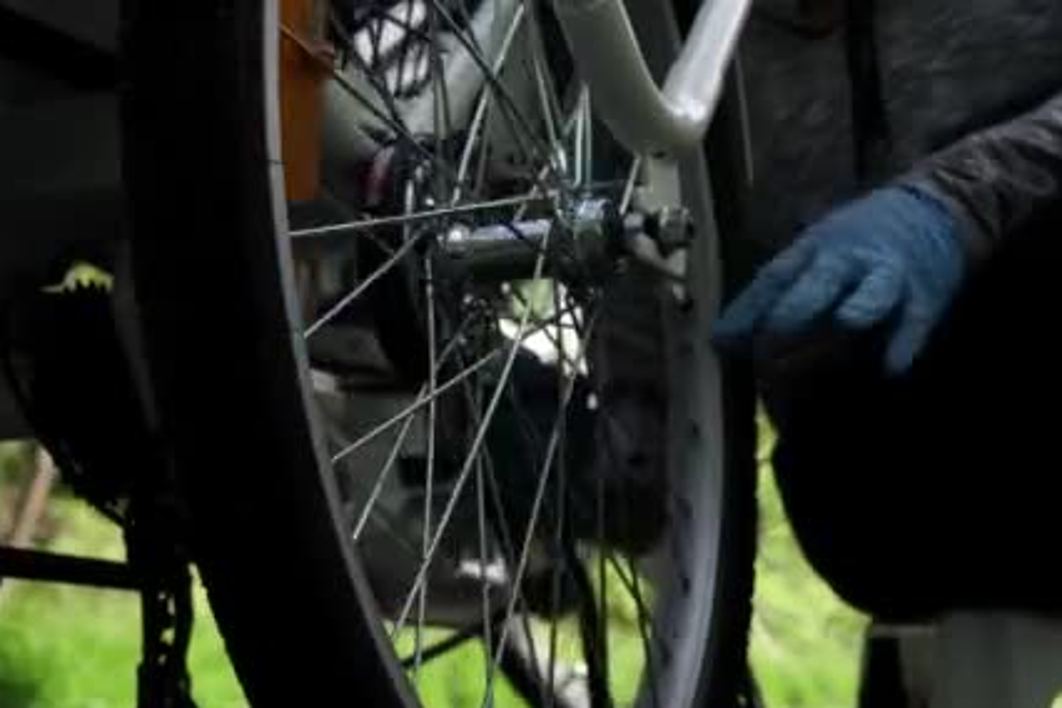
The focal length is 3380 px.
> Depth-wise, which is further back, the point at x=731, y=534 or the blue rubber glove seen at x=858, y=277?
The point at x=731, y=534.
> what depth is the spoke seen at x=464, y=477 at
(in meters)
Around 2.03 metres.
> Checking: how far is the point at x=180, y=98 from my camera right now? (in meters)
Around 1.68 metres.
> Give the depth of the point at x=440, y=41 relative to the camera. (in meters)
Around 2.03 metres.
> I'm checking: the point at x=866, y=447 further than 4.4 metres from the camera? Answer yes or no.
No.
